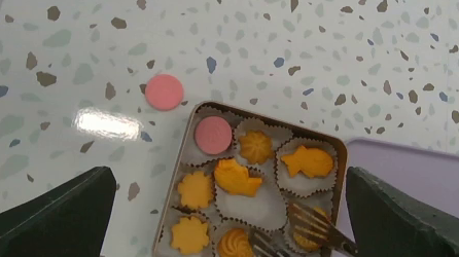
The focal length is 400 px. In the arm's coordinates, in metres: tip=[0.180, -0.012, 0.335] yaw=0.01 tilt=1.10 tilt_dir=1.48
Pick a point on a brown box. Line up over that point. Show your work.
Brown box: pixel (172, 203)
Spot straight below the gripper: (182, 198)
Gap right in the image: about -0.010 m
Gap up in the image: about -0.005 m
Image right, in the arm's axes = (cos(yaw), sin(yaw)) = (cos(0.01), sin(0.01)) = (1.000, 0.010)
Image up, in the arm's axes = (-sin(yaw), cos(yaw)) = (-0.010, 1.000)
Move = gap right * image right + gap up * image up = -0.010 * (1.000, 0.010) + (-0.005) * (-0.010, 1.000) = (-0.010, -0.005) m
Target = tip + move = (0.180, -0.012) + (-0.010, -0.005) = (0.170, -0.017) m
Length of the move = sqrt((-0.010)^2 + (-0.005)^2) = 0.011 m
Lined up to begin with (within 0.02 m)? 0.011 < 0.02, so yes
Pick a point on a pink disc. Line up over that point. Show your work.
Pink disc: pixel (214, 134)
Spot straight below the gripper: (182, 198)
Gap right in the image: about 0.033 m
Gap up in the image: about 0.073 m
Image right, in the arm's axes = (cos(yaw), sin(yaw)) = (cos(0.01), sin(0.01)) = (1.000, 0.010)
Image up, in the arm's axes = (-sin(yaw), cos(yaw)) = (-0.010, 1.000)
Move = gap right * image right + gap up * image up = 0.033 * (1.000, 0.010) + 0.073 * (-0.010, 1.000) = (0.032, 0.073) m
Target = tip + move = (0.180, -0.012) + (0.032, 0.073) = (0.212, 0.061) m
Length of the move = sqrt(0.032^2 + 0.073^2) = 0.080 m
Lined up to begin with (within 0.02 m)? 0.080 >= 0.02, so no
